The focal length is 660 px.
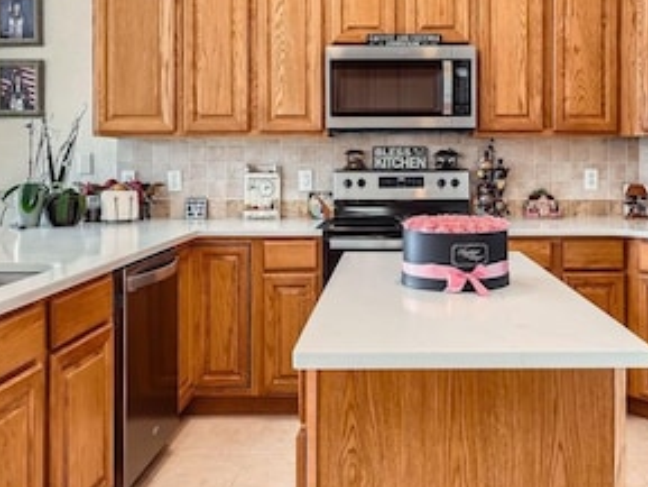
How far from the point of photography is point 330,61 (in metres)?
3.24

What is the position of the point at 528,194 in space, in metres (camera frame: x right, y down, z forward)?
(1.15, -0.28, 3.59)

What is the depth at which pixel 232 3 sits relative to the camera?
10.9 ft

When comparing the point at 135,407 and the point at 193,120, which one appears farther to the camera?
the point at 193,120

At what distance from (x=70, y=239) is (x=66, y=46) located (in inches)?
53.5

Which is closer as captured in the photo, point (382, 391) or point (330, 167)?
point (382, 391)

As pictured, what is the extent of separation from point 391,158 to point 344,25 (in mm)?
748

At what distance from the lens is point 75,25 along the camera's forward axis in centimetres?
365

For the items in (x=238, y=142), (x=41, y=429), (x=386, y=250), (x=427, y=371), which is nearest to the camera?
(x=427, y=371)

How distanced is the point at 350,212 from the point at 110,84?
138 centimetres

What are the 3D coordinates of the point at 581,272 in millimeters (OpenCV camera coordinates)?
(1224, 134, 3047)

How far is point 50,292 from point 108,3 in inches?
77.7

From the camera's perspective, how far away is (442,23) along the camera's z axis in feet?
10.6

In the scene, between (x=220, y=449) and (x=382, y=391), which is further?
(x=220, y=449)

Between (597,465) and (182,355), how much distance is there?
2.23 metres

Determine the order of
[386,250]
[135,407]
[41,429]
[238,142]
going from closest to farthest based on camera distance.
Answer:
[41,429]
[135,407]
[386,250]
[238,142]

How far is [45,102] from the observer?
146 inches

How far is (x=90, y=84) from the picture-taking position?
3.67 m

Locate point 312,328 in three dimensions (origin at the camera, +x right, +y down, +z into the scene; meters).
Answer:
(-0.01, 0.15, 1.27)

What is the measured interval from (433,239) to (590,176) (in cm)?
237

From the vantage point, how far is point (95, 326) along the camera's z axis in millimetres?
2284

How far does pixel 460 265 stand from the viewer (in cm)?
152

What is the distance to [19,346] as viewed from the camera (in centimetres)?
184
